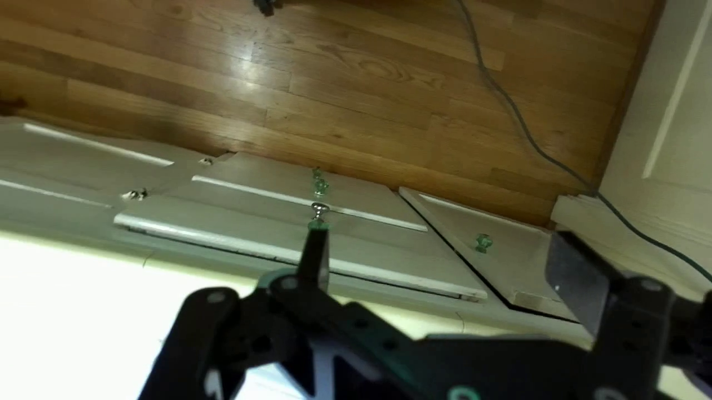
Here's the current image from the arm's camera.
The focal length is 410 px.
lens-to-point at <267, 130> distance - 113 centimeters
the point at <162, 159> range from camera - 83 centimeters
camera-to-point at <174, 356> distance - 9 centimeters
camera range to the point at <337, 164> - 117 centimeters
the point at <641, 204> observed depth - 105 centimeters
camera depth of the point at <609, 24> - 115 centimeters
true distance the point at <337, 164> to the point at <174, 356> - 110 centimeters
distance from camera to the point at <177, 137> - 111 centimeters
